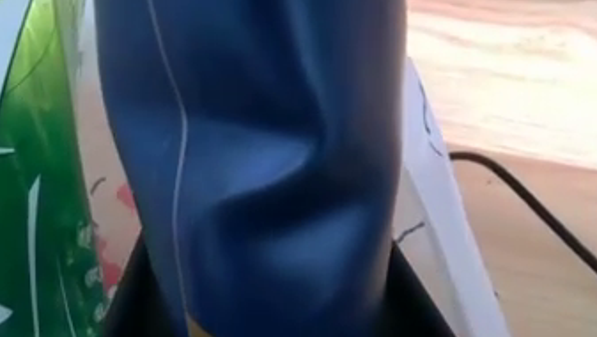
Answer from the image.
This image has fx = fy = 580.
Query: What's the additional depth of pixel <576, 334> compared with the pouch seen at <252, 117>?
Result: 8.9 inches.
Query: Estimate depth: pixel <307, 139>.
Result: 2.1 inches.
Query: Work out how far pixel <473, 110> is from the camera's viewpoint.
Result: 18.0 inches.
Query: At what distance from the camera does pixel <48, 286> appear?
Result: 5.6 inches.
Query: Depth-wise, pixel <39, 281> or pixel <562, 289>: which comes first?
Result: Pixel <39, 281>.
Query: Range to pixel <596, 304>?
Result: 11.9 inches.
